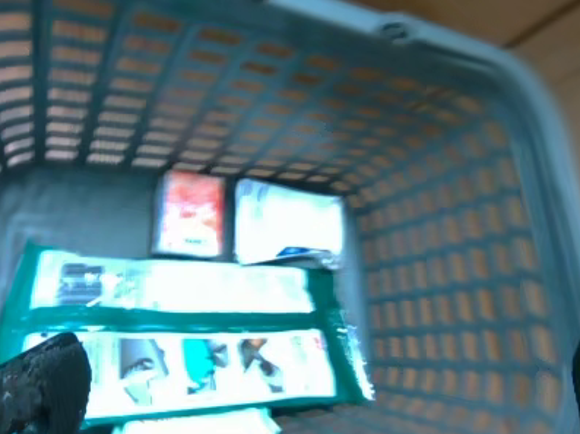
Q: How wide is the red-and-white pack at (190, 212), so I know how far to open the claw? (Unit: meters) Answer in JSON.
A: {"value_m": 0.062}
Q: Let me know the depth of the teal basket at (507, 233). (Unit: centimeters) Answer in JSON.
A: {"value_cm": 39.0}
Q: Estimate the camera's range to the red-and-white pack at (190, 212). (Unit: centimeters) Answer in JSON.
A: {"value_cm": 42.8}
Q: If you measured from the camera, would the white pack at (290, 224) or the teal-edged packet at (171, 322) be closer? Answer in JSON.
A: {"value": "teal-edged packet"}
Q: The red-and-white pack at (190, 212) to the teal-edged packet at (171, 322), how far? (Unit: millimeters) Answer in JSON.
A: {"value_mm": 99}
